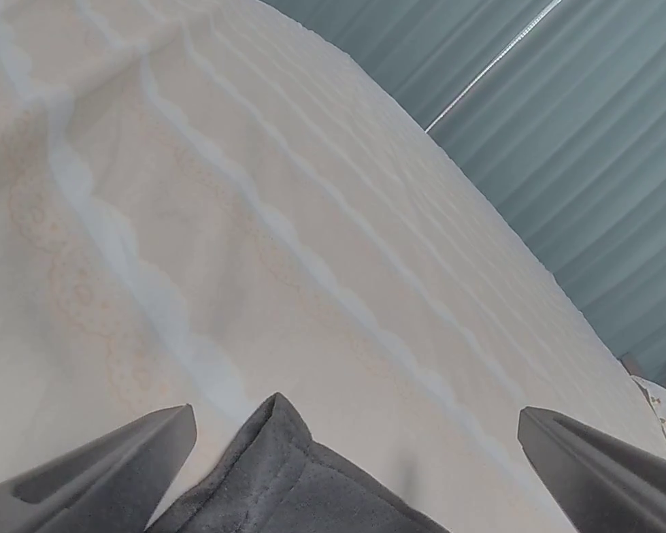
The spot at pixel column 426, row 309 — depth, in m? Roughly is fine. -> 0.22 meters.
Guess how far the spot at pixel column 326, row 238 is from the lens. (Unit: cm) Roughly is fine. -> 20 centimeters.
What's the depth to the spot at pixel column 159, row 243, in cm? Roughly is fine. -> 12 centimeters.
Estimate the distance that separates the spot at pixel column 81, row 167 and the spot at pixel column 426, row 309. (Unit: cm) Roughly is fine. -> 20 centimeters.
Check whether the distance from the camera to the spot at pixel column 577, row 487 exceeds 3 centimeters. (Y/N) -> Y.
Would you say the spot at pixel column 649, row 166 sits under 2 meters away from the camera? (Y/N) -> Y.
